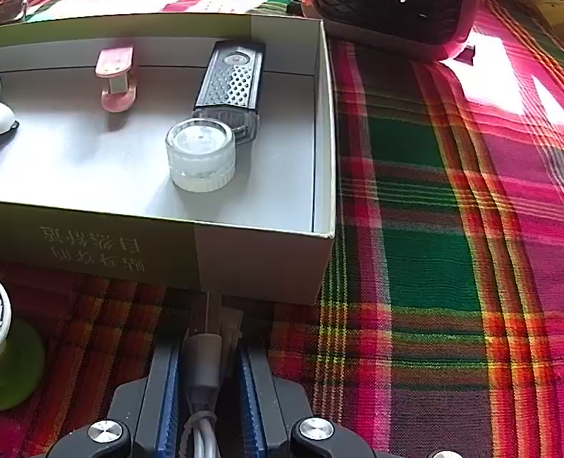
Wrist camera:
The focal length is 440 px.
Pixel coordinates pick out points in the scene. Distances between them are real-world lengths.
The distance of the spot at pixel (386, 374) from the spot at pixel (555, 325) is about 0.079 metres.
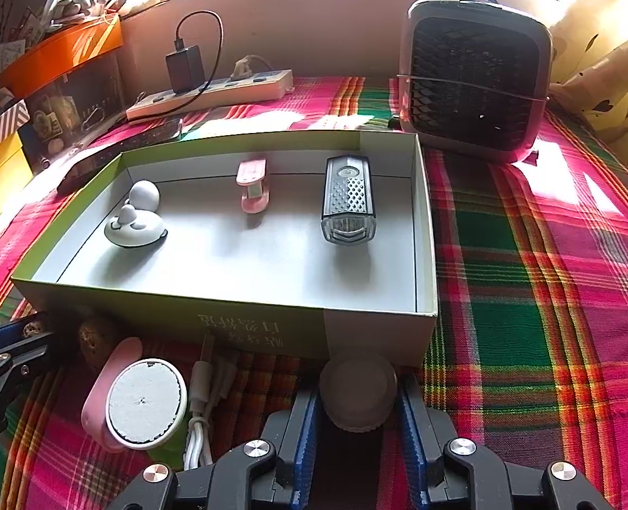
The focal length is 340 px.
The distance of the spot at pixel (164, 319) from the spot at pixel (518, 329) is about 0.159 metres.
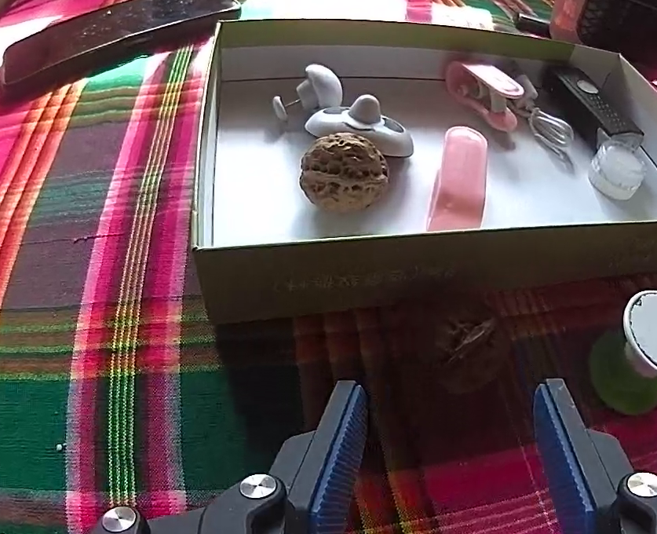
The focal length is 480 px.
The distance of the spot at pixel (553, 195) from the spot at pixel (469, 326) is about 0.106 metres.
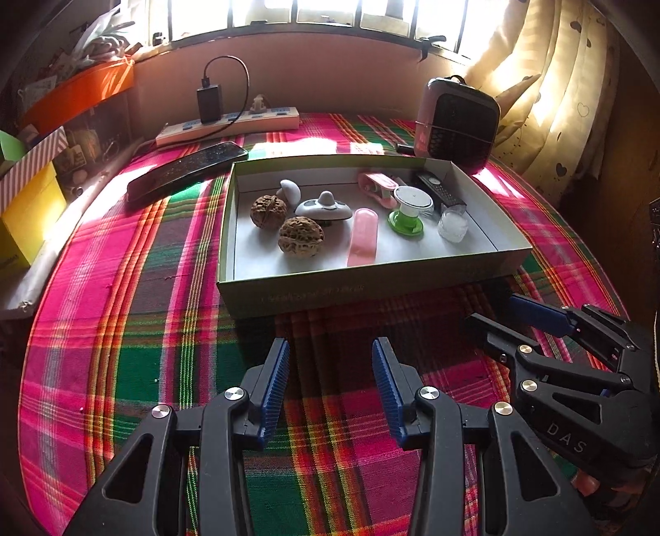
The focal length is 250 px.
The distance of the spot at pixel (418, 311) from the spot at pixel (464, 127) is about 0.267 metres.
